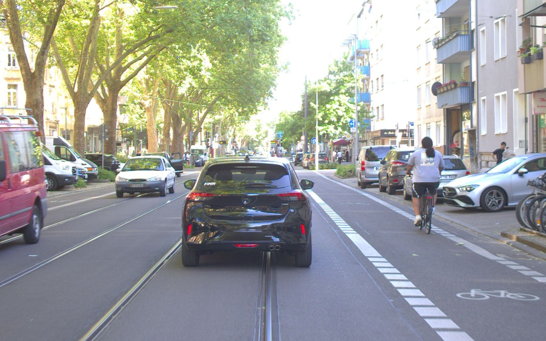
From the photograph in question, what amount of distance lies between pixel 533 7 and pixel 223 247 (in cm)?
2675

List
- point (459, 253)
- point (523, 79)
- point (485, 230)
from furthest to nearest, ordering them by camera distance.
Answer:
point (523, 79) → point (485, 230) → point (459, 253)

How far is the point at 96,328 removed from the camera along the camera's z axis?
882 centimetres

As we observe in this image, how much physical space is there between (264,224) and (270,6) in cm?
5565

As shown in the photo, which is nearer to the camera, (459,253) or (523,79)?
(459,253)

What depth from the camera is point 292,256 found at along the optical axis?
13128 mm

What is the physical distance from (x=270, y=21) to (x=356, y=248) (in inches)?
1759

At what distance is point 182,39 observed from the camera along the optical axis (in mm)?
69703

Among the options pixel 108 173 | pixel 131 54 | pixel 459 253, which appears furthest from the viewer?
pixel 131 54

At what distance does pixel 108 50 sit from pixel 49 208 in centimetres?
4952

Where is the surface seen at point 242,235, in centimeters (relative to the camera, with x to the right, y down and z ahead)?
(-38, 78, 1249)

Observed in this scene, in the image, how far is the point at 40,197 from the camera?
16.6 metres

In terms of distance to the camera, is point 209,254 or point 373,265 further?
point 373,265

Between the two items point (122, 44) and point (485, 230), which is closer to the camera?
point (485, 230)

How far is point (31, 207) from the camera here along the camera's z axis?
52.7ft

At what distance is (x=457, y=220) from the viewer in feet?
79.4

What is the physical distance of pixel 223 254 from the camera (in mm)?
13041

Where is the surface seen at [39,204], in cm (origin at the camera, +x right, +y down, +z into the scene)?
(-378, 54, 1658)

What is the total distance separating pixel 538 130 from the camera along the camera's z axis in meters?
40.9

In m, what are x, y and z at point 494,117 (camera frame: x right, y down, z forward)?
(10.78, -2.58, 49.85)

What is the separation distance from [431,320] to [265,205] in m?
3.39

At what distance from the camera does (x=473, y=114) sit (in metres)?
56.1

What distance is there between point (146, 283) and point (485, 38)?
135 ft
